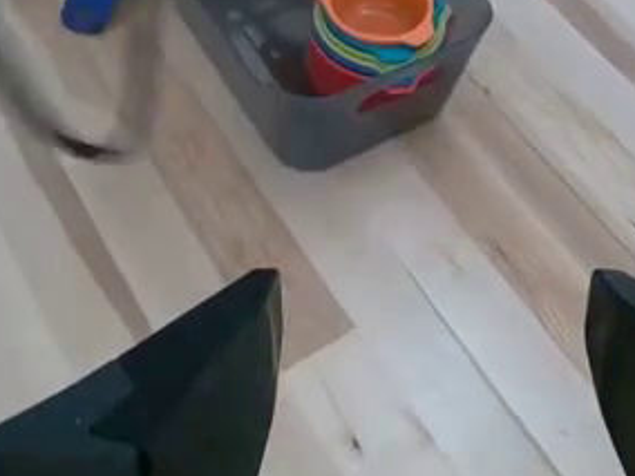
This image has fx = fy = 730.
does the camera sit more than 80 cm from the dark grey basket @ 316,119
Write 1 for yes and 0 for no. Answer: 0
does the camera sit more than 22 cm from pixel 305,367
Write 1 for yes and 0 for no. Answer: 1
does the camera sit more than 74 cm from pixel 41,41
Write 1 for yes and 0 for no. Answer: 0
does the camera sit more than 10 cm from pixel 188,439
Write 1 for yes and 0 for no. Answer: 0
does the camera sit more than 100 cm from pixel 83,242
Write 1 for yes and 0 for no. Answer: 0
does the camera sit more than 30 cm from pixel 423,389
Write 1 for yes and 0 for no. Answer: 1
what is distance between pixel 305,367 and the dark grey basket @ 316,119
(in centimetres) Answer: 13.0 cm
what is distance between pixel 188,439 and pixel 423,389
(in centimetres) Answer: 32.3 cm
